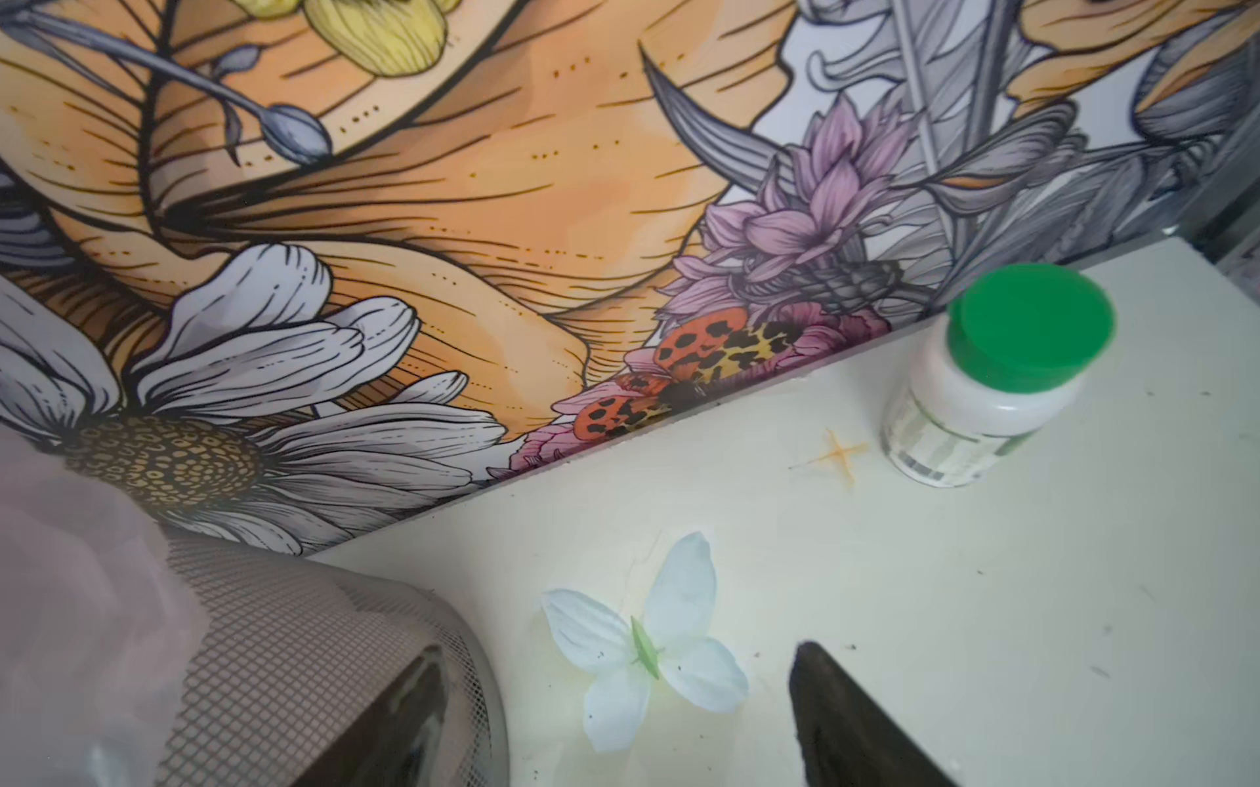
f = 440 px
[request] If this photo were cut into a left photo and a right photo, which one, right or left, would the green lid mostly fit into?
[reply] right
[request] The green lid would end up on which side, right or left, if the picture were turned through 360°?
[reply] right
